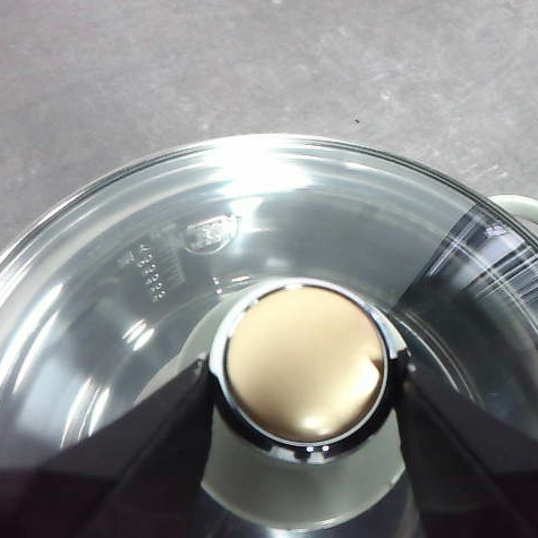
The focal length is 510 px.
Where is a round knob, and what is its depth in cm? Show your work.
Pixel: (304, 353)
Edges: (225, 364), (384, 364)
Apparent size = 384 - 225 = 159 px
Actual size ~ 3.6 cm
Depth = focal length * actual size / apparent size = 510 * 3.6 / 159 = 11.5 cm
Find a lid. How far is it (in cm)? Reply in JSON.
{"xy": [90, 306], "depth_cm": 20.1}
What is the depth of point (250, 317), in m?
0.121
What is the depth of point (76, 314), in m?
0.198
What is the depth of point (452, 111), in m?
0.446
